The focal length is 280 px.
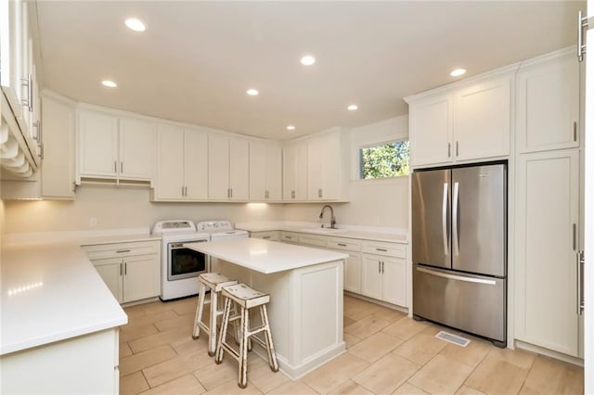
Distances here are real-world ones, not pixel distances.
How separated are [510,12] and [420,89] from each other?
3.94ft

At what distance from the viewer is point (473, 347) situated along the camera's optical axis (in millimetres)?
2586

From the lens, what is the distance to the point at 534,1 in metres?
1.70

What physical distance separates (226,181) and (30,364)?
12.4ft

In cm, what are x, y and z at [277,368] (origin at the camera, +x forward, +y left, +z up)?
(223, 15, -135)

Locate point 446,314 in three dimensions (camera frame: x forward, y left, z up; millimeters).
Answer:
(2889, -1526, -1195)

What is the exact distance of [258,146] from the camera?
5105 mm

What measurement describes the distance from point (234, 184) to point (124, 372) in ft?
9.91

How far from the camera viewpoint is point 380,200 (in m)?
4.19

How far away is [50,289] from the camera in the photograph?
59.3 inches

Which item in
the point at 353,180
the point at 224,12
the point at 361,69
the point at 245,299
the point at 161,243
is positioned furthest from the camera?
the point at 353,180

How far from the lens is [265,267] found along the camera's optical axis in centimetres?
199

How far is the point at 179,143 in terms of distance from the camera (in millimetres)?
4180

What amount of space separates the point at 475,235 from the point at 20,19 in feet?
11.2

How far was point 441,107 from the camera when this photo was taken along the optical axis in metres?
2.98

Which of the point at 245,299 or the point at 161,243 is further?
the point at 161,243

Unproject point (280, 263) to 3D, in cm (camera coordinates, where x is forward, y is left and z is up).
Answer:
(211, 12, -49)

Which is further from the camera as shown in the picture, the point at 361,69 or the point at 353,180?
the point at 353,180

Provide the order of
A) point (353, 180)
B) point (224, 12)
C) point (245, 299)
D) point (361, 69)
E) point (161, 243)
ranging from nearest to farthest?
1. point (224, 12)
2. point (245, 299)
3. point (361, 69)
4. point (161, 243)
5. point (353, 180)

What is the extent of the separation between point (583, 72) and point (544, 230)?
126 centimetres

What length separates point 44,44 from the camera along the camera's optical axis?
208cm

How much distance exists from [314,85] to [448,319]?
2737 mm

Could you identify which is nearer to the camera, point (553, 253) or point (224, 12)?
point (224, 12)
